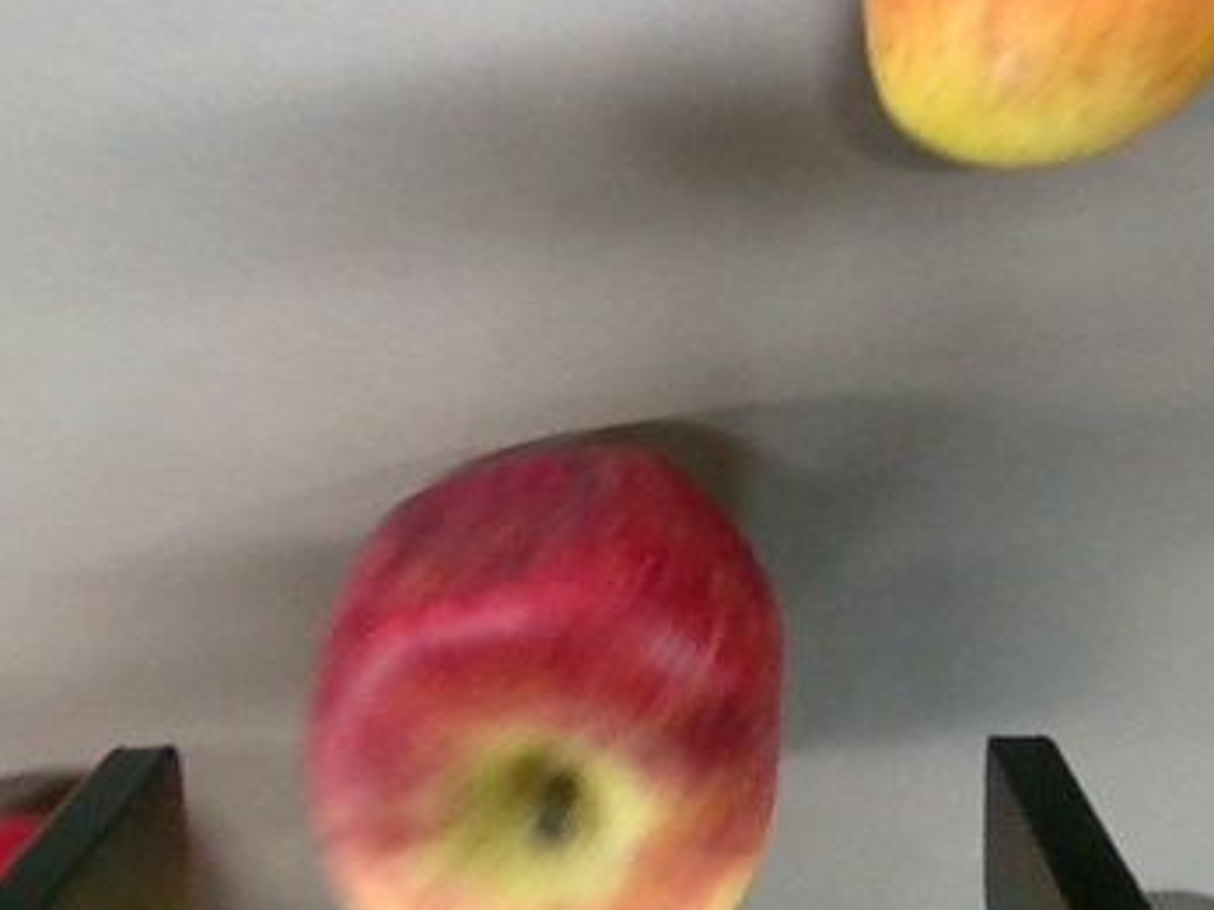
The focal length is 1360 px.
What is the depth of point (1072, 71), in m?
0.161
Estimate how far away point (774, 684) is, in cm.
18.7
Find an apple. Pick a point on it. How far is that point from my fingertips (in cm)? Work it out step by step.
Where the fingertips would meet: pixel (594, 773), depth ~ 16.4 cm
Apple: pixel (544, 722), depth ~ 17.1 cm
Ahead = object depth - fingertip depth = 17.1 - 16.4 = 0.7 cm
Right of the fingertips ~ -0.7 cm
Down from the fingertips ~ -0.4 cm
Straight-line distance = sqrt(ahead**2 + right**2 + down**2) = sqrt(0.7**2 + (-0.7)**2 + (-0.4)**2) = 1.1 cm
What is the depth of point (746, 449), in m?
0.225
